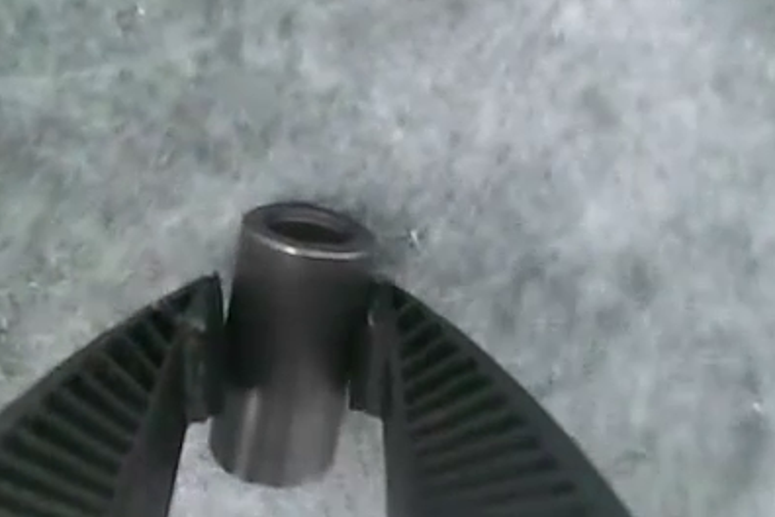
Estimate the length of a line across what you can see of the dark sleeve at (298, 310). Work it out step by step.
Actual size ≈ 3.7 cm
Opposite edges: (270, 483), (316, 203)
Size in the image = √((316 − 270)² + (483 − 203)²) = 284 px
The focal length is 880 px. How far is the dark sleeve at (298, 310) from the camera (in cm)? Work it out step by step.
Depth = focal length × actual size ÷ size in the image = 880 × 3.7 ÷ 284 = 11.5 cm
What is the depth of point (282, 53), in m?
0.12
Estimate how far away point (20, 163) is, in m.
0.13
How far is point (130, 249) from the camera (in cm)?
12.8
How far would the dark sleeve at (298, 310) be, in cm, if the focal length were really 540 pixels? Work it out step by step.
Depth = focal length × actual size ÷ size in the image = 540 × 3.7 ÷ 284 = 7.0 cm
